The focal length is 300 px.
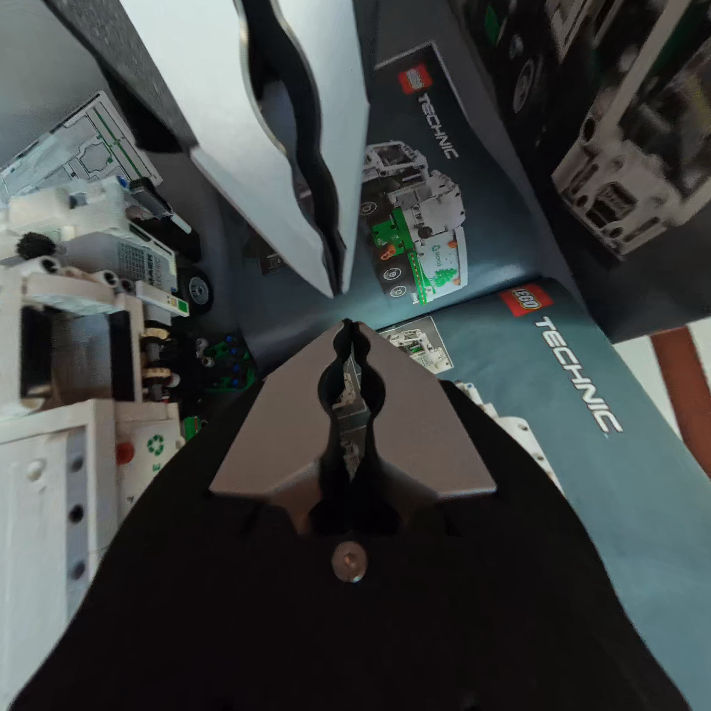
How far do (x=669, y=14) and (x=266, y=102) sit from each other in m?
0.202

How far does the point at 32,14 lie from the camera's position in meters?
0.284

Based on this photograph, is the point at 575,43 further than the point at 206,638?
Yes

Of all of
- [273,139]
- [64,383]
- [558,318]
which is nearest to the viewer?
[273,139]

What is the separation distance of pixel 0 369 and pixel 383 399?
0.430 ft

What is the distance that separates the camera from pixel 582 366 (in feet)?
0.455

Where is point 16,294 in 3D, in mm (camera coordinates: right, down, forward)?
(-121, -22, 106)

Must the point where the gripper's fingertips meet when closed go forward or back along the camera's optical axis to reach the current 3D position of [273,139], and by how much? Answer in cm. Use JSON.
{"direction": "back", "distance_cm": 6.4}

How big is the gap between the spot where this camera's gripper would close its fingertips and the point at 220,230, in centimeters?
13.6

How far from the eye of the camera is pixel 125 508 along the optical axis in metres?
0.109

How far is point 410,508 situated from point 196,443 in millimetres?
55

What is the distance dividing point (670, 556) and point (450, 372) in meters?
0.103

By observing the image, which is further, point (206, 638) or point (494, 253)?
point (494, 253)

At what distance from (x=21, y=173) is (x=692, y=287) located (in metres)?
0.448

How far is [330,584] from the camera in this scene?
0.047 meters

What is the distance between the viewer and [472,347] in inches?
6.24

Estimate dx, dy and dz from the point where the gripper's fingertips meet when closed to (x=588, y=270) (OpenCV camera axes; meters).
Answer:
(0.127, -0.031, 0.010)

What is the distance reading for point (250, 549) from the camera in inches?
2.01

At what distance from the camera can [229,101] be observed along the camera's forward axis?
7.9 centimetres

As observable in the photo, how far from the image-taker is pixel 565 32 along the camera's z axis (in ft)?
0.440

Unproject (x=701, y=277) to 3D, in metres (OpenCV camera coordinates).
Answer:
(0.127, -0.029, 0.110)

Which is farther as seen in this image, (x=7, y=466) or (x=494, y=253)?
(x=494, y=253)

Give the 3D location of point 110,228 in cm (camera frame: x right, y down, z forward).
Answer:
(-11.2, -5.8, 13.7)

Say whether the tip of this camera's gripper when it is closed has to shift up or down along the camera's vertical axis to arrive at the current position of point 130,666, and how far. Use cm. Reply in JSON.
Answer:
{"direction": "down", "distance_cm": 5.6}

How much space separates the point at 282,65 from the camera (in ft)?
0.297

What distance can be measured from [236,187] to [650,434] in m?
0.180

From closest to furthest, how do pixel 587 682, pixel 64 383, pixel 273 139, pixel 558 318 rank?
pixel 587 682 < pixel 273 139 < pixel 64 383 < pixel 558 318
